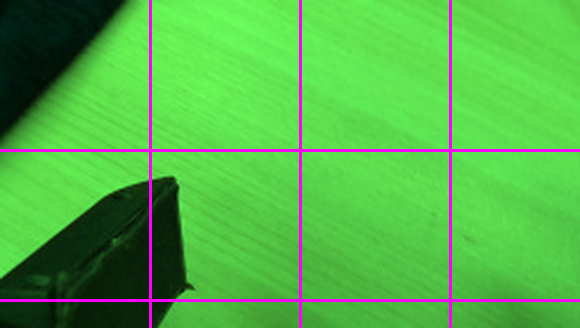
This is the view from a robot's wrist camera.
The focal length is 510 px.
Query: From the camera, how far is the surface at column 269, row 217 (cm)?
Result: 12.9 cm.
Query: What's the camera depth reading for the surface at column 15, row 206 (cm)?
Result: 13.7 cm.
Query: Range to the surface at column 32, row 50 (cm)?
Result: 14.7 cm.
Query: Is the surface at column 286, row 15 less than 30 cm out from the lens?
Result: Yes.
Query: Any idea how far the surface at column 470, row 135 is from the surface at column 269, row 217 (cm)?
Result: 5.7 cm.
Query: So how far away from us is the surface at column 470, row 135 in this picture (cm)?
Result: 13.2 cm.
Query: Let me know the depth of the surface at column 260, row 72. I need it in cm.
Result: 14.6 cm.
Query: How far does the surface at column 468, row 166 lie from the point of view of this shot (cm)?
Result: 12.9 cm.
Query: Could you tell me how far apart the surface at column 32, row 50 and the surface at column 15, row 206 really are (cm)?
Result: 4.2 cm.
